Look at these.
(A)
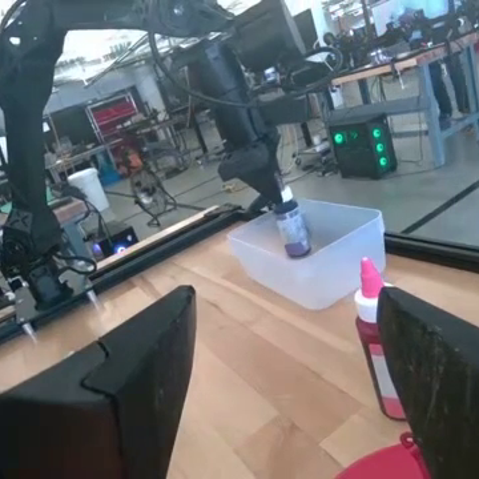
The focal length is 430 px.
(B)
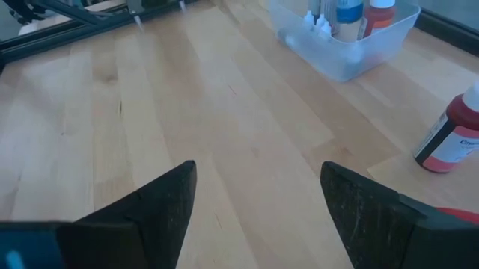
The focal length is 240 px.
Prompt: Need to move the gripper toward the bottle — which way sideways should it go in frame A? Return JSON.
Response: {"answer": "right"}

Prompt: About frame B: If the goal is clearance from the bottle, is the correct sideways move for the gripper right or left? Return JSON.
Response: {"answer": "left"}

